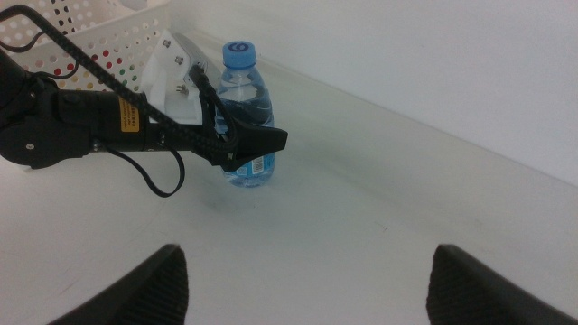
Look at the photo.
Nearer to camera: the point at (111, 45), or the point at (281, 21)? The point at (111, 45)
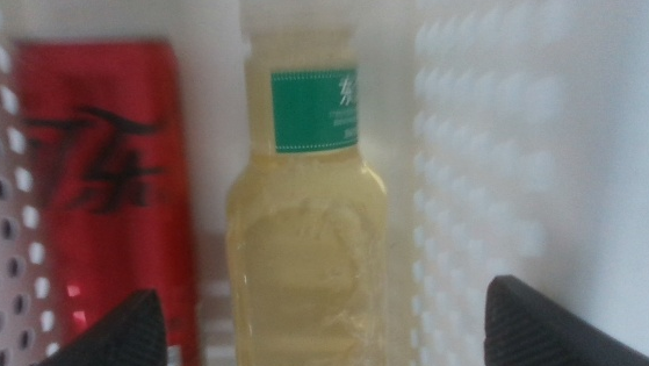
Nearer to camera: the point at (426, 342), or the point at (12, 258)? The point at (12, 258)
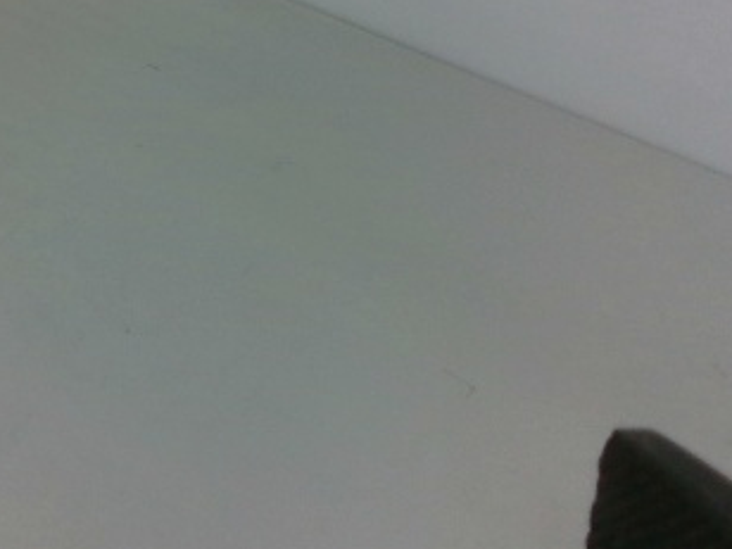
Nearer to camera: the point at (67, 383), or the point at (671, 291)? The point at (67, 383)
